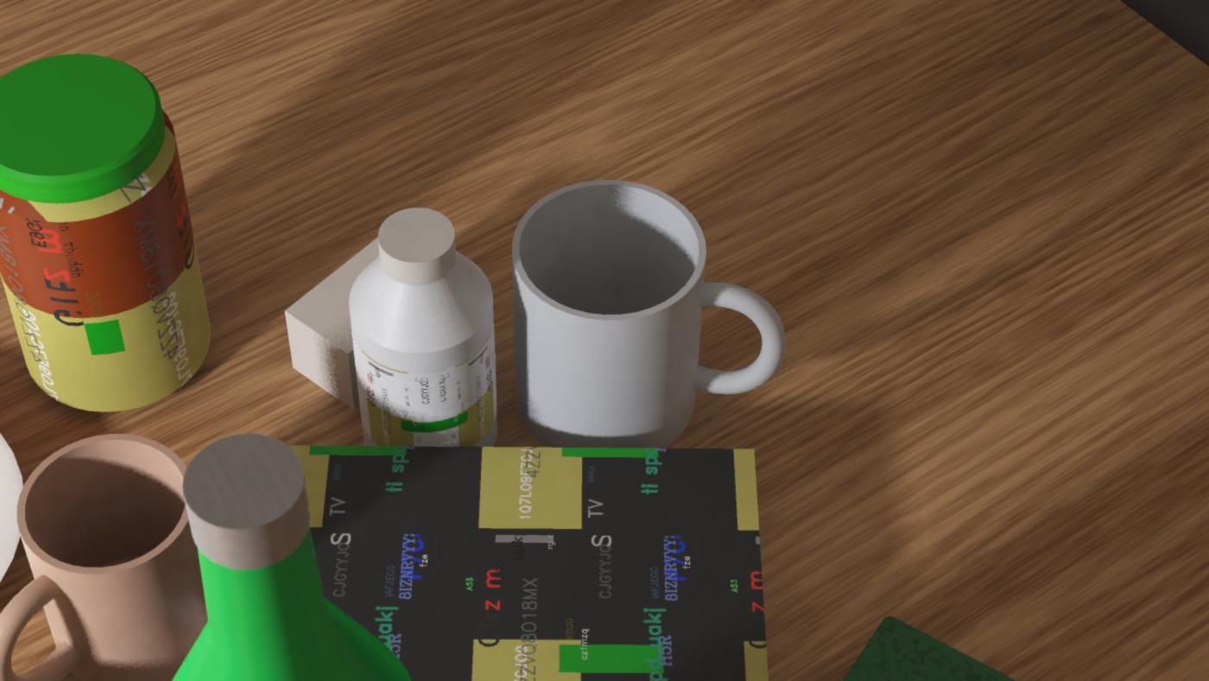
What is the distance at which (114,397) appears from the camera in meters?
0.920

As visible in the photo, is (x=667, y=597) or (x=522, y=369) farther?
(x=522, y=369)

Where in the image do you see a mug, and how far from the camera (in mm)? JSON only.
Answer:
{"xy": [106, 526], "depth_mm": 860}

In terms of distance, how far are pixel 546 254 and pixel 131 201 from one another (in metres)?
0.177

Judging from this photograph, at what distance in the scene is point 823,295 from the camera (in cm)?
98.6

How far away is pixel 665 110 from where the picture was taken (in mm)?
1067

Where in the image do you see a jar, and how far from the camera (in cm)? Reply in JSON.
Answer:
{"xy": [98, 235], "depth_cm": 84.8}

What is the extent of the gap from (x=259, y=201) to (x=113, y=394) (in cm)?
14.3

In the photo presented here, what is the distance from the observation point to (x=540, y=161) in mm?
1041

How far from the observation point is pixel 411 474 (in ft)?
2.894

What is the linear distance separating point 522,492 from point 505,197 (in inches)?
7.77

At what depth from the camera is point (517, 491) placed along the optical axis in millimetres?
877

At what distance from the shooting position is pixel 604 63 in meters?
1.089

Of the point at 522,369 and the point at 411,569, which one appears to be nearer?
the point at 411,569

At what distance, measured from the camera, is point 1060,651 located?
0.860m

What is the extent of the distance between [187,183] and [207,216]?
0.082 ft

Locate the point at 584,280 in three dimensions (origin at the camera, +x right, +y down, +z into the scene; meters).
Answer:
(-0.009, -0.026, 0.942)

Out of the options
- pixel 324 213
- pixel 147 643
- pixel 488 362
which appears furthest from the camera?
pixel 324 213

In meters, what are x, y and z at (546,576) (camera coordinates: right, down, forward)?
(-0.023, 0.094, 0.849)
